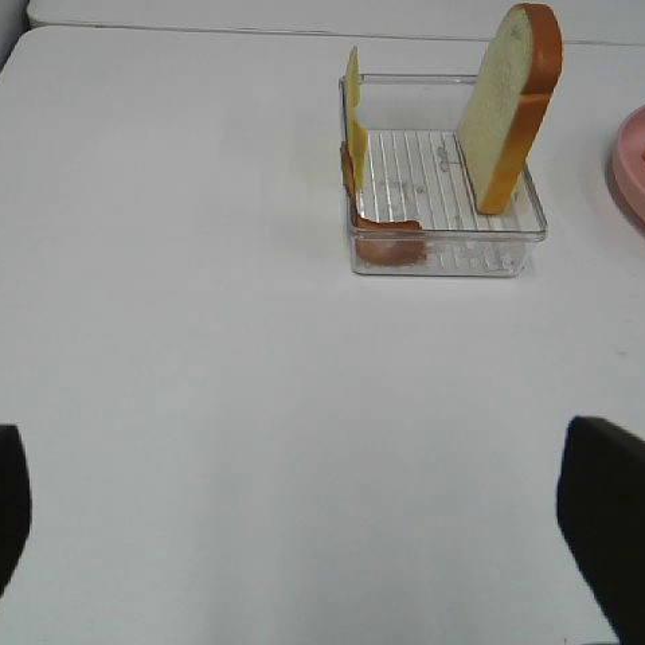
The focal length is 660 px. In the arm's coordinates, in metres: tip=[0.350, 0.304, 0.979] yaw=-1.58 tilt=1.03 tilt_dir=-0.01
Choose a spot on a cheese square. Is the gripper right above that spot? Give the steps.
Cheese square: pixel (352, 96)
Spot straight below the gripper: below the image
Gap right in the image ≈ 0.051 m
Gap up in the image ≈ 0.386 m
Image right, in the arm's axes = (cos(yaw), sin(yaw)) = (cos(-1.58), sin(-1.58)) = (-0.009, -1.000)
Image up, in the arm's axes = (-sin(yaw), cos(yaw)) = (1.000, -0.009)
Move = gap right × image right + gap up × image up = 0.051 × (-0.009, -1.000) + 0.386 × (1.000, -0.009) = (0.386, -0.054) m
Target = tip + move = (0.350, 0.304) + (0.386, -0.054) = (0.736, 0.250) m
Length of the move = √(0.386² + (-0.054)²) = 0.390 m
Lined up (within 0.02 m)? 0.390 ≥ 0.02, so no
